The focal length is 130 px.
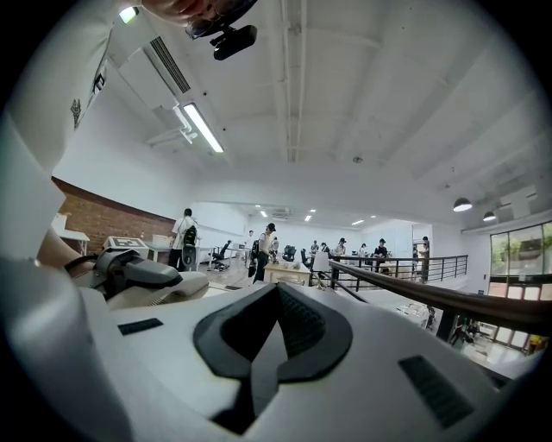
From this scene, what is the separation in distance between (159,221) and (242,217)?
3.47m

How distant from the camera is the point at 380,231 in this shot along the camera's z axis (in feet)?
15.64

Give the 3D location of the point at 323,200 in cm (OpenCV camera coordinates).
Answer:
(120.4, -50.2, 326.0)

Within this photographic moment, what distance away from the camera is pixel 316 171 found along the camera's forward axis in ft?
11.07

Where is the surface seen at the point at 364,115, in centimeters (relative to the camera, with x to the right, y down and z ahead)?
(168.5, -201.4, 181.5)

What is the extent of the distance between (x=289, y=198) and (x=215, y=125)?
2447mm

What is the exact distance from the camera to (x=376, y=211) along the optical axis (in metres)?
3.06

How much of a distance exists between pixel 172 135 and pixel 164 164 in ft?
3.61

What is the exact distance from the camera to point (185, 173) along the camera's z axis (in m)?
3.22

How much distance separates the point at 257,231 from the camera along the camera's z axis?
19.722 ft

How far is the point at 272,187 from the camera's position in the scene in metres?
3.42

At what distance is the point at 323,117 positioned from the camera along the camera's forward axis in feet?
7.01

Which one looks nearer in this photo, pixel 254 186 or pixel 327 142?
pixel 327 142

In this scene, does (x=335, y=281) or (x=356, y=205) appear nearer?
(x=335, y=281)

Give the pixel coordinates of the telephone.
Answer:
[163, 289]

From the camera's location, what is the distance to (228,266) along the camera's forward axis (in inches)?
199.72

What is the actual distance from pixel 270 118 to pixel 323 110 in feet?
3.42

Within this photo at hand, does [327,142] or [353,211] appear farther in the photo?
[353,211]
